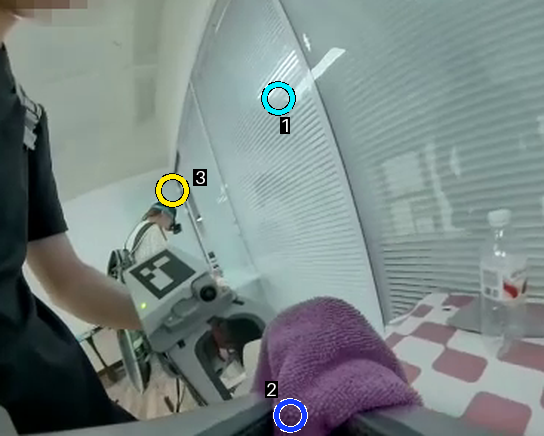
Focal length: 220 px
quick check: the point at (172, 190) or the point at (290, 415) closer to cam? point at (290, 415)
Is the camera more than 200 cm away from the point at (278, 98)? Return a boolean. False
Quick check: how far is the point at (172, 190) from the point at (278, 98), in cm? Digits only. 287.3
